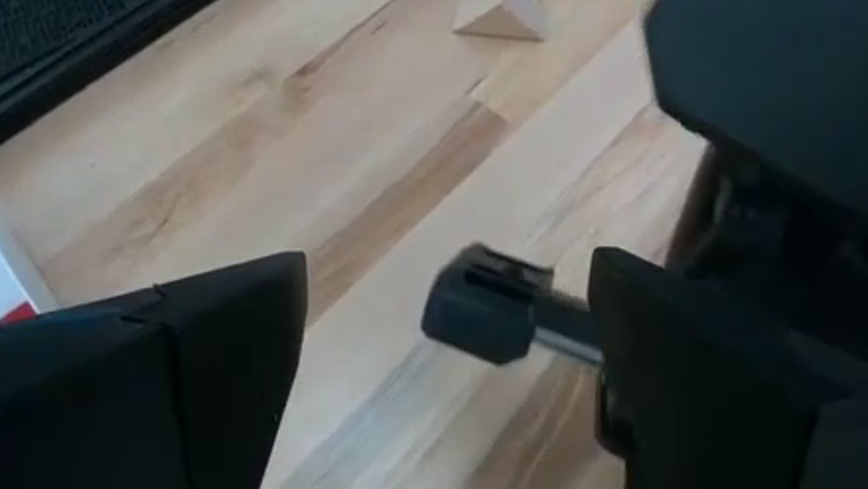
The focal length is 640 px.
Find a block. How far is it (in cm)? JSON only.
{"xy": [502, 12], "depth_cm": 38.8}
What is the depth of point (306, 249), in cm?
33.0
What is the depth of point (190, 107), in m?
0.39
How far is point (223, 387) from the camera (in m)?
0.07
